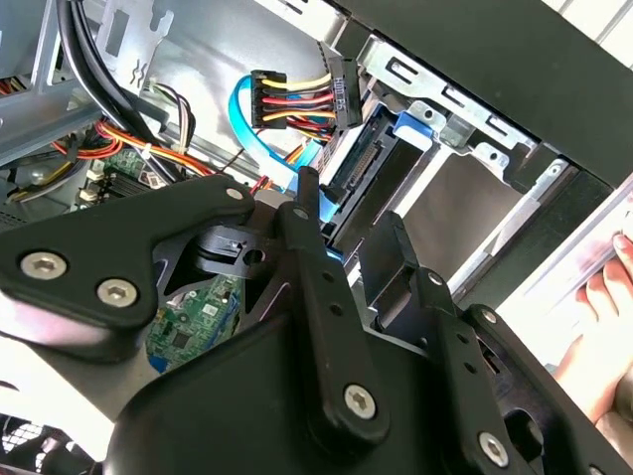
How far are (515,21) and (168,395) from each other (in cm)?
15.3

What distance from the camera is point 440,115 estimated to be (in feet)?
0.53

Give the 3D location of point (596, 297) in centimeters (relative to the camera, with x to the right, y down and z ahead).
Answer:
(26.8, 5.8, 37.3)

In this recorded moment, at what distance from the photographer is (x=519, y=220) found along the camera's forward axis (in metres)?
0.17

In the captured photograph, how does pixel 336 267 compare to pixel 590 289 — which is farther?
pixel 590 289

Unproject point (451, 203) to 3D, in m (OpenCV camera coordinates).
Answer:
(0.091, -0.023, 0.265)

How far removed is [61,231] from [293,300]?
47 millimetres

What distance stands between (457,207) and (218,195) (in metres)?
0.19

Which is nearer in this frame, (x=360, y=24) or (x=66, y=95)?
(x=360, y=24)

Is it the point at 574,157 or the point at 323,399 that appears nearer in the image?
the point at 323,399

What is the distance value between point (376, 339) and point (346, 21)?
11.0 centimetres

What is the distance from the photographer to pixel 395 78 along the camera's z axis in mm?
146

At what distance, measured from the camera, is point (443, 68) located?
14.1 centimetres

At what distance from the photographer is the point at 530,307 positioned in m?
0.42

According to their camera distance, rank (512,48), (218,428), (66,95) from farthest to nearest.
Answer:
(66,95), (512,48), (218,428)

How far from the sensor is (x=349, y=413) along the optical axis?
0.06 meters

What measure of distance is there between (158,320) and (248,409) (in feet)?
1.22

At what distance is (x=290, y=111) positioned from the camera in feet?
0.51

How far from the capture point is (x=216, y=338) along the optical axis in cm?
40.4

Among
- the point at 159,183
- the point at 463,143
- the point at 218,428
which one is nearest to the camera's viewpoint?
the point at 218,428

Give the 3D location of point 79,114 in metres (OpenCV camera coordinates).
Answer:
(-0.158, -0.082, 0.259)

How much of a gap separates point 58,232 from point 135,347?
0.03 meters

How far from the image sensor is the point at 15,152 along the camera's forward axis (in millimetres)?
199
